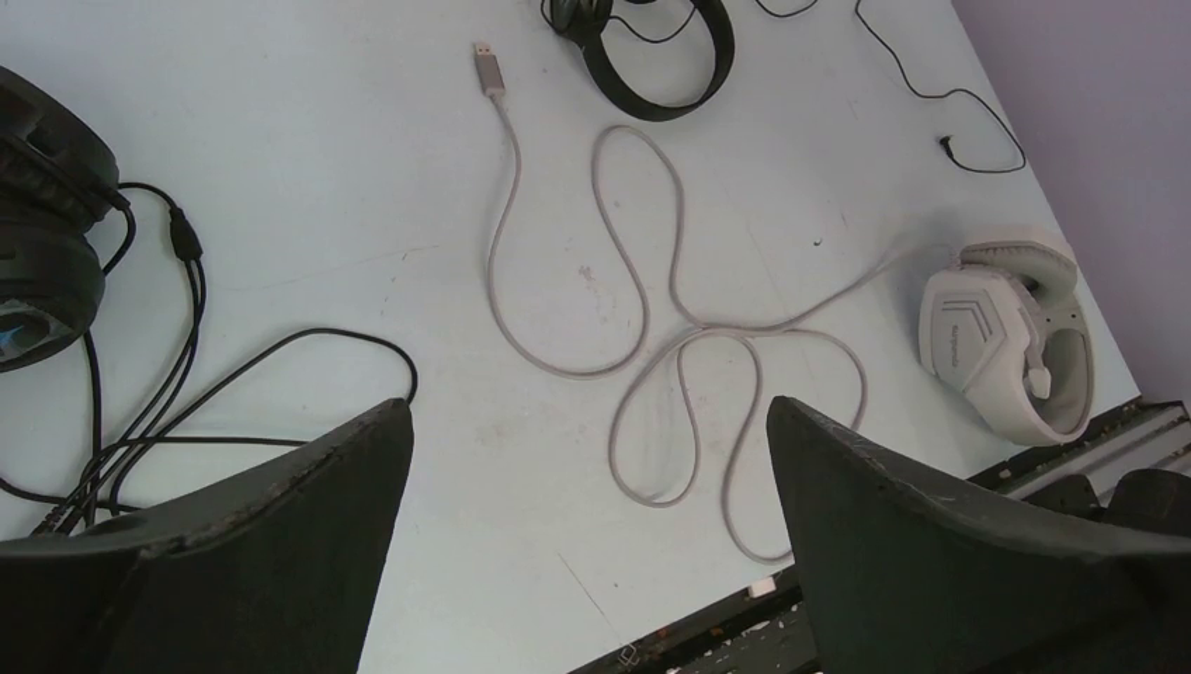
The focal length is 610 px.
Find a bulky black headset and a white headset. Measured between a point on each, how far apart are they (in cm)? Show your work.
Bulky black headset: at (59, 174), depth ≈ 30.9 cm
White headset: at (1003, 329), depth ≈ 50.0 cm
Gap in the image plane ≈ 62.1 cm
Depth gap = 50.0 - 30.9 = 19.1 cm
Straight-line distance = √(gap in the image plane² + depth gap²) = √(62.1² + 19.1²) = 65.0 cm
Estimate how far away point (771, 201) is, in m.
0.568
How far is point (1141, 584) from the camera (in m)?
0.049
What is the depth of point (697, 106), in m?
0.548
